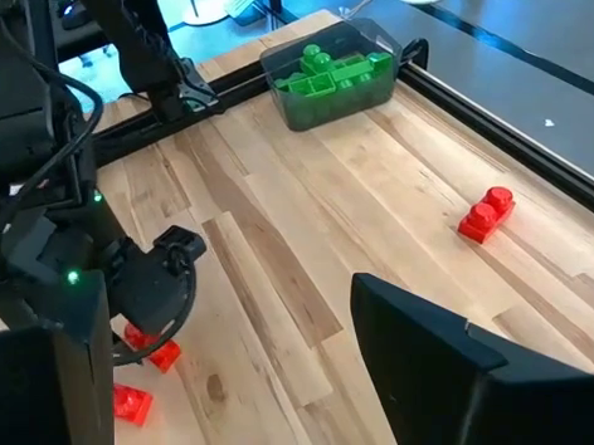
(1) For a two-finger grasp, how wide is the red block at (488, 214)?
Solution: 38mm
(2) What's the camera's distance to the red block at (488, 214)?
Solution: 455mm
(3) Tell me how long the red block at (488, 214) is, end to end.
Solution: 69mm
